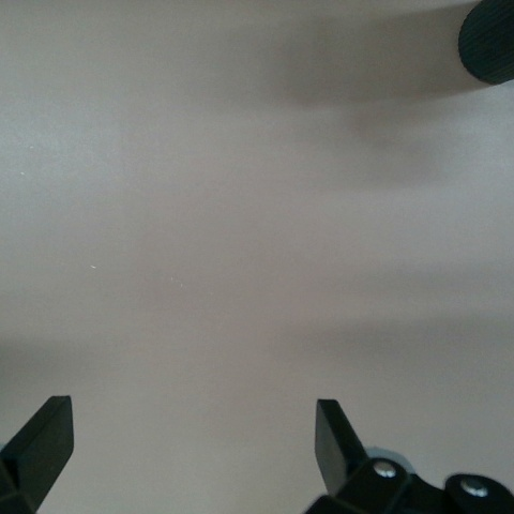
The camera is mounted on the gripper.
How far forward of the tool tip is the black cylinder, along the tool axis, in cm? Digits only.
24.9
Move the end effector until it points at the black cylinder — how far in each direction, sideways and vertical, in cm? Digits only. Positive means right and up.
+28.3, +24.0
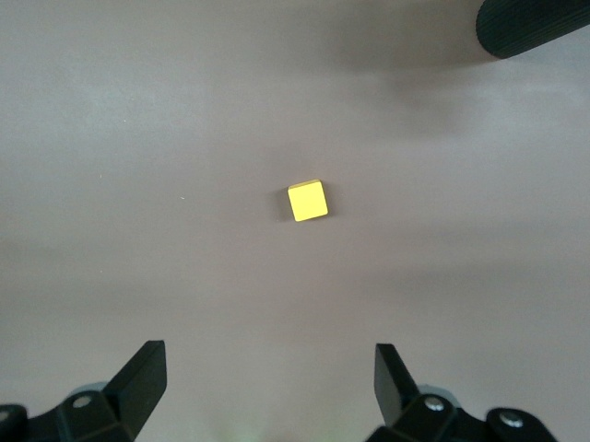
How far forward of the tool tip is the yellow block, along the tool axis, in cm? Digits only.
36.3
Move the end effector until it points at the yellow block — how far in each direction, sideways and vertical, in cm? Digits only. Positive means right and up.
+2.7, +5.7
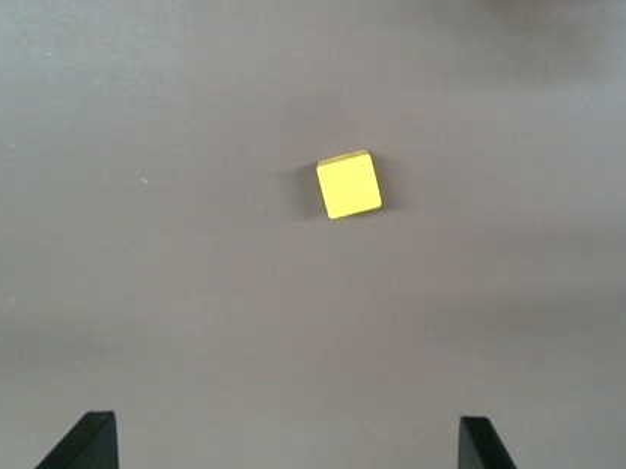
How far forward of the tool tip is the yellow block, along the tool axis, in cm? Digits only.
36.4
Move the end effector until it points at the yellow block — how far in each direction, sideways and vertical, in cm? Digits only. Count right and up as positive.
+2.7, +5.4
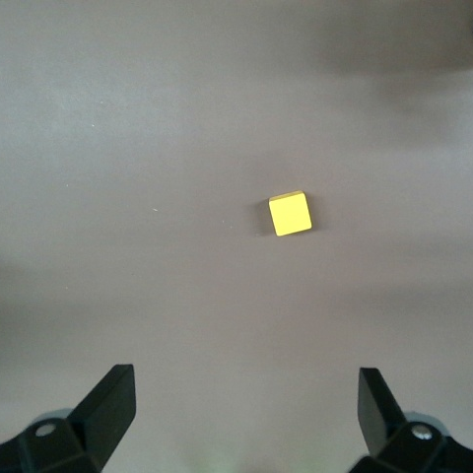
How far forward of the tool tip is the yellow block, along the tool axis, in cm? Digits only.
35.9
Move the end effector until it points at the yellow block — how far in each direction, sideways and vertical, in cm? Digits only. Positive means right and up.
+3.3, +6.0
